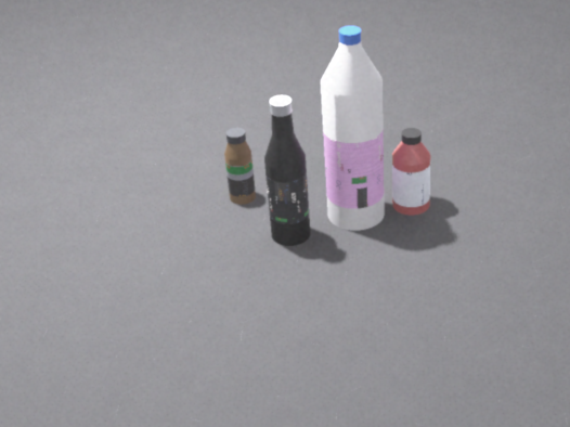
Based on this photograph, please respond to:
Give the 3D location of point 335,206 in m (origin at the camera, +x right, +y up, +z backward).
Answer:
(0.077, 0.011, -1.430)

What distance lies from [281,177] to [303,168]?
3.7 cm

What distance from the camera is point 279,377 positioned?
119.5cm

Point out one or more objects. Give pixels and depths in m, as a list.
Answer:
- bottle (353, 136): 1.343 m

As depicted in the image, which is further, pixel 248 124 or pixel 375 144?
pixel 248 124

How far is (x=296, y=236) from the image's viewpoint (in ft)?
4.62

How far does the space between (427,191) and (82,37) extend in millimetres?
1004

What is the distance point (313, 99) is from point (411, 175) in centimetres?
42.9

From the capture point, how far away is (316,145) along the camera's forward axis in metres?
1.65

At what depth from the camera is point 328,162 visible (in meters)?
1.40

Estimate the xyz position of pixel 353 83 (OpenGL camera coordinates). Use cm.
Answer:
(9.6, 18.0, -130.3)

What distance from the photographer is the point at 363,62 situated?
1304 mm

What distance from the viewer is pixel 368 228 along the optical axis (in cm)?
144.0

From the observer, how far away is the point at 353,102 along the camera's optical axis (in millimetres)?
1311

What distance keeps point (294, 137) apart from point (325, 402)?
385 mm

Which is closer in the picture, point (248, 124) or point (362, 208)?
point (362, 208)

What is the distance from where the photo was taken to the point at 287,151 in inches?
52.44

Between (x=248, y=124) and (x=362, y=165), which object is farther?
(x=248, y=124)
